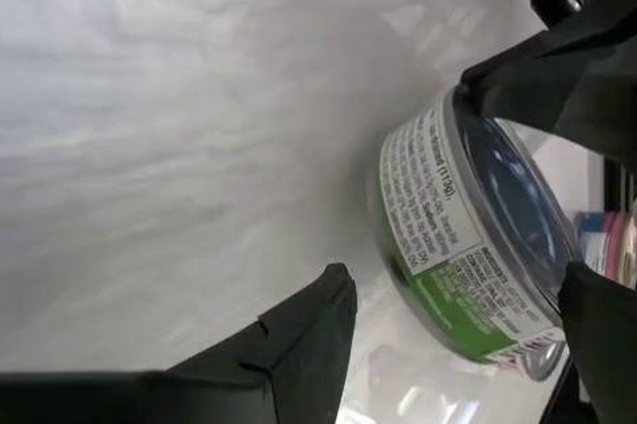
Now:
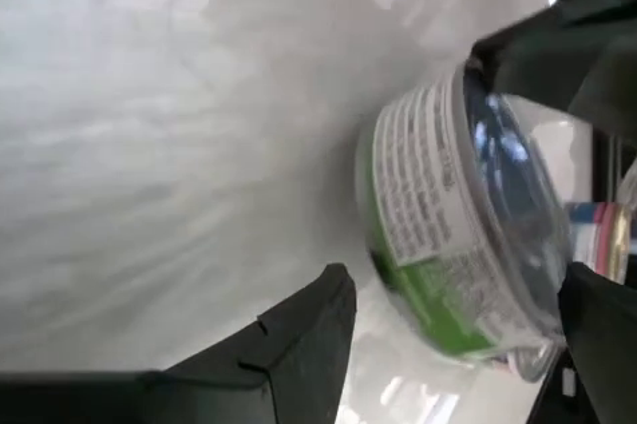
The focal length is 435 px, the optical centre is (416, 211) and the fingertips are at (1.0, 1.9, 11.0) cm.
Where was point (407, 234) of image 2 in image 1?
[418, 244]
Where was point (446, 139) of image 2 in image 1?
[443, 155]
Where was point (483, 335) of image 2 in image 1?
[499, 331]
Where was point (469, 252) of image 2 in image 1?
[474, 251]
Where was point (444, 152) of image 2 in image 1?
[443, 167]
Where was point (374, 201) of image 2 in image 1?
[385, 216]
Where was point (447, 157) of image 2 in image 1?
[446, 170]
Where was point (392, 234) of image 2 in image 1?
[405, 246]
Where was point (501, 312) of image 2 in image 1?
[513, 305]
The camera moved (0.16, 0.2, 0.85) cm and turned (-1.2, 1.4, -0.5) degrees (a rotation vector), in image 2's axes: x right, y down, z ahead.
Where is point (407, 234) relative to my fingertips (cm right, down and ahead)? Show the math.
In image 1: (418, 244)
Lens distortion: small
Corrected for the turn = (418, 244) rotated by (1.2, -1.4, 0.5) degrees = (407, 235)
Parallax in y = 235 − 234 = 1 px, too small to triangulate
Estimated depth ≈ 11.0 cm
Right of the camera = (x − centre x) × depth / focal length = (407 − 416) × 11.0 / 435 = -0.2 cm
Down from the camera = (y − centre y) × depth / focal length = (234 − 211) × 11.0 / 435 = 0.6 cm
Offset = (right, down, depth) − fingertips = (-0.2, 0.6, 11.0) − (1.0, 1.9, 11.0) = (-1.2, -1.3, 0.0) cm
Is that point where the fingertips would close? maybe
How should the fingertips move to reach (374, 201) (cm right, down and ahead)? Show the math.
In image 1: (385, 216)
Lens distortion: small
Corrected for the turn = (385, 216) rotated by (1.2, -1.4, 0.5) degrees = (374, 207)
Parallax in y = 207 − 201 = 6 px, too small to triangulate
Estimated depth ≈ 11.5 cm
Right of the camera = (x − centre x) × depth / focal length = (374 − 416) × 11.5 / 435 = -1.1 cm
Down from the camera = (y − centre y) × depth / focal length = (201 − 211) × 11.5 / 435 = -0.3 cm
Offset = (right, down, depth) − fingertips = (-1.1, -0.3, 11.5) − (1.0, 1.9, 11.0) = (-2.1, -2.2, 0.5) cm
Is that point where the fingertips would close? no
